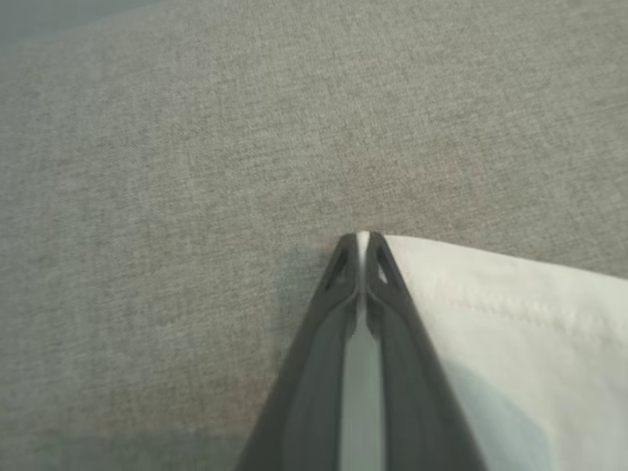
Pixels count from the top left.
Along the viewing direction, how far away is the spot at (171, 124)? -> 4.4 in
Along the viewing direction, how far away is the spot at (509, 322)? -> 3.2 in
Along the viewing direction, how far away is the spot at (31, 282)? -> 4.1 in
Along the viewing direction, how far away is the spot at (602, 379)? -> 3.0 in
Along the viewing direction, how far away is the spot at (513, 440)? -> 3.0 in
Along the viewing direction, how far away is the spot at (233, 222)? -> 3.9 in
